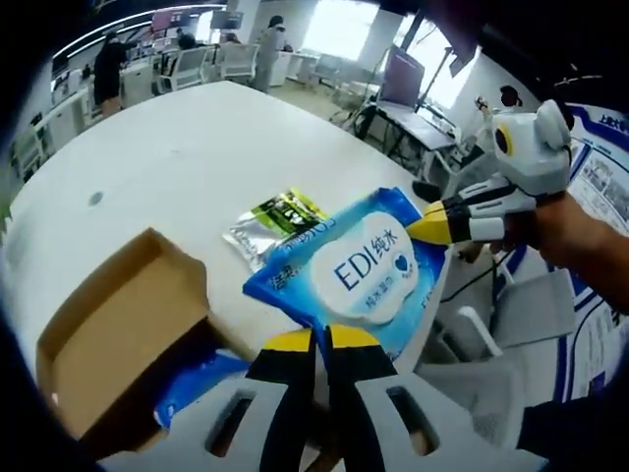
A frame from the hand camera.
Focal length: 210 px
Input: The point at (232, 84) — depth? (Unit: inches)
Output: approximately 28.8 inches
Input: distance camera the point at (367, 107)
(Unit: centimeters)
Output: approximately 61.5 centimeters
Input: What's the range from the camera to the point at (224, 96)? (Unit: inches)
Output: approximately 23.7 inches
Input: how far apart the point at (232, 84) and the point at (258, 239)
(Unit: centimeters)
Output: approximately 91.6 centimeters
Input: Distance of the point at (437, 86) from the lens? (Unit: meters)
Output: approximately 2.902 meters
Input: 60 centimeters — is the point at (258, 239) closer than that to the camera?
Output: yes
